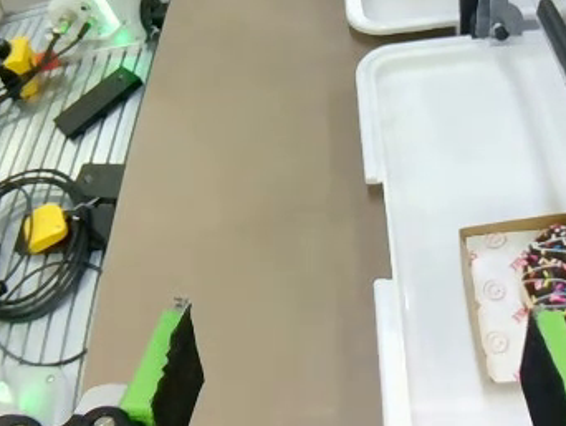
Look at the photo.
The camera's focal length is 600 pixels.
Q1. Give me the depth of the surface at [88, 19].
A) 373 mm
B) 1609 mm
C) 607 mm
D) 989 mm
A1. D

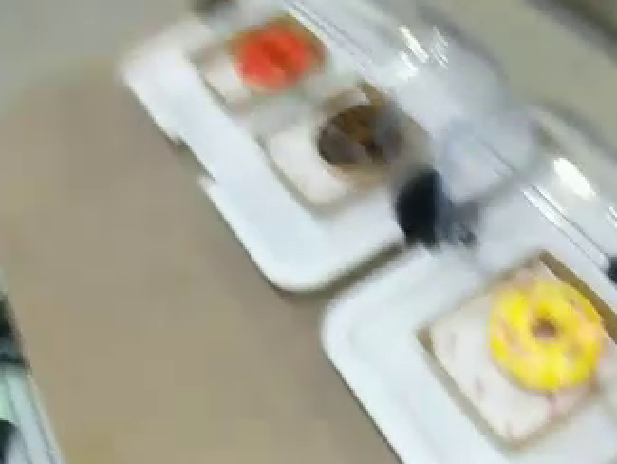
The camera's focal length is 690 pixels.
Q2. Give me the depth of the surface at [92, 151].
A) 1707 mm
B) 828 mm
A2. B

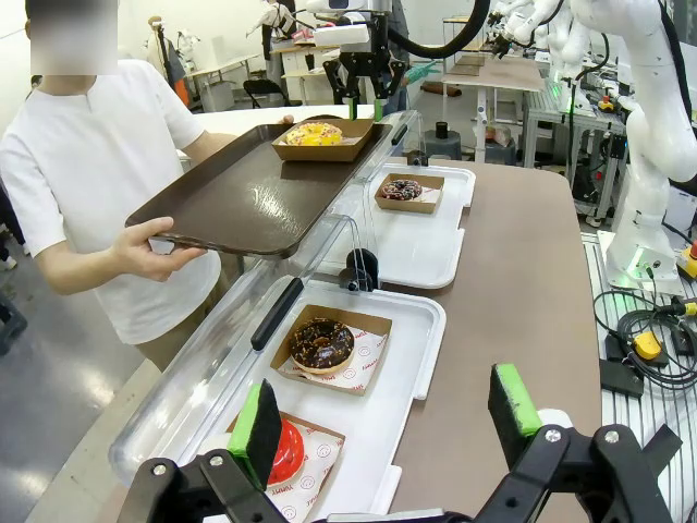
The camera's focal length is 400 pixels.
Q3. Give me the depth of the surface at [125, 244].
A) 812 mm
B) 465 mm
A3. B

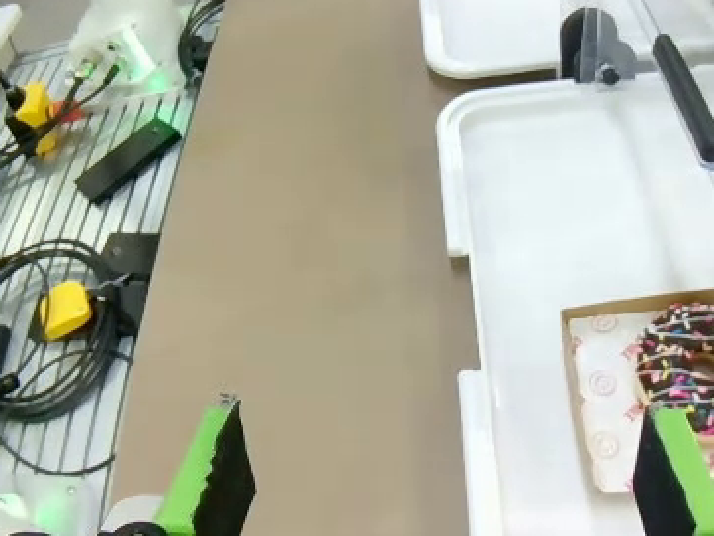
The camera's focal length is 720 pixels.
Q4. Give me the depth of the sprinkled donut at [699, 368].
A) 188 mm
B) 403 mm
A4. B

